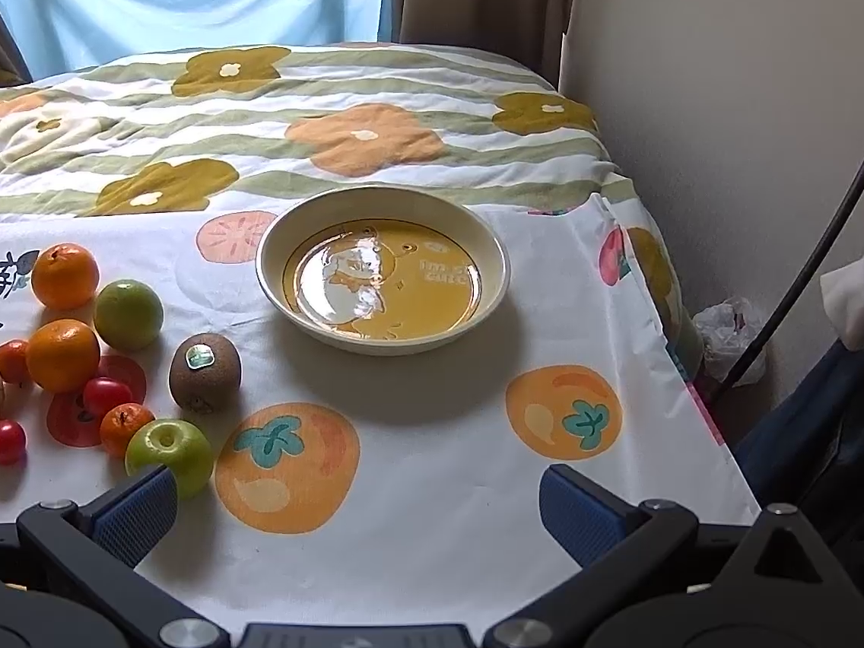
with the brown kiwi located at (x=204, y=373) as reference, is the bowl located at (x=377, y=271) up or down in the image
up
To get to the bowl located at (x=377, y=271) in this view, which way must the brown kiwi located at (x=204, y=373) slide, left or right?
right
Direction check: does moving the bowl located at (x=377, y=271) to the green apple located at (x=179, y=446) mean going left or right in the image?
left
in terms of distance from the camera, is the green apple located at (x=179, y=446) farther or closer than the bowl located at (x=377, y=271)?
closer
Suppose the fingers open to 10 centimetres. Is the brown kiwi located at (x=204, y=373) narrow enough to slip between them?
yes
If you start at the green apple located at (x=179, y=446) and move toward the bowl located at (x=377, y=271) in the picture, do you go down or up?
up
